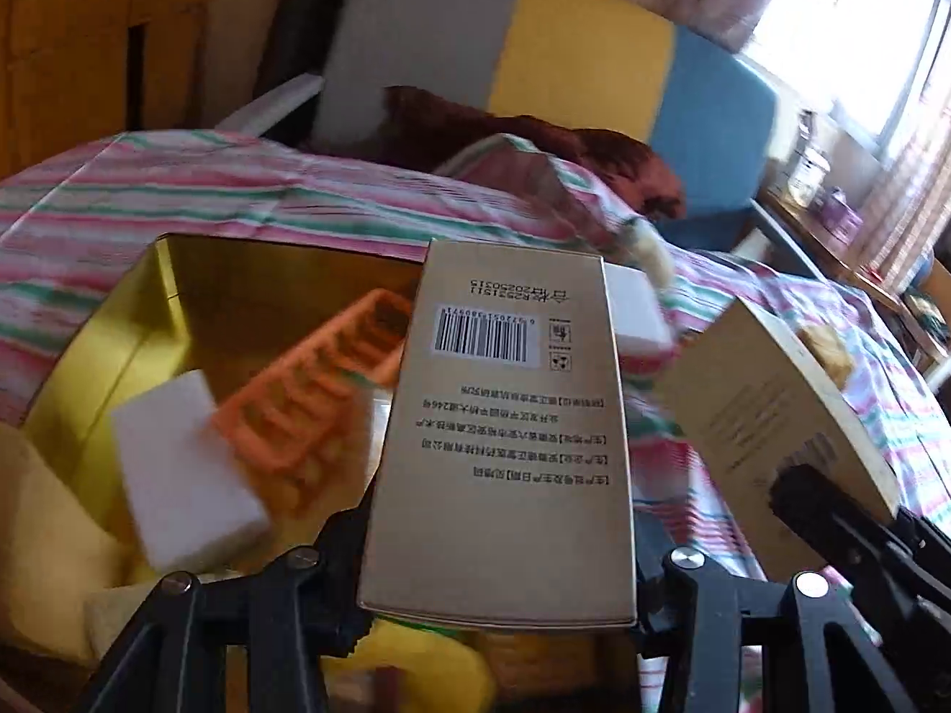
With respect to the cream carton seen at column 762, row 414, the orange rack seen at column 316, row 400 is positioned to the left in the frame.
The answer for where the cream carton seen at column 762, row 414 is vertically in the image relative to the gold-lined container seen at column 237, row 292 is down.
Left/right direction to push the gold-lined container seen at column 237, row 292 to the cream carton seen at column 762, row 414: right.
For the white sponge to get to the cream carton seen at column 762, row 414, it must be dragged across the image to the right.
